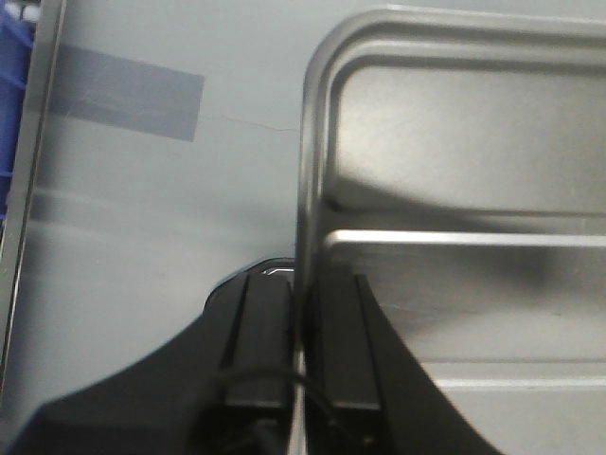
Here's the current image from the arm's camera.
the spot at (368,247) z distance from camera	13 centimetres
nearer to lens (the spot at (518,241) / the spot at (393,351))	the spot at (393,351)
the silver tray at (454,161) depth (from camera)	13 centimetres
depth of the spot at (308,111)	13 centimetres
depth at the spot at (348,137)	13 centimetres
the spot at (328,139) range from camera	13 centimetres
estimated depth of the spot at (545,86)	13 centimetres
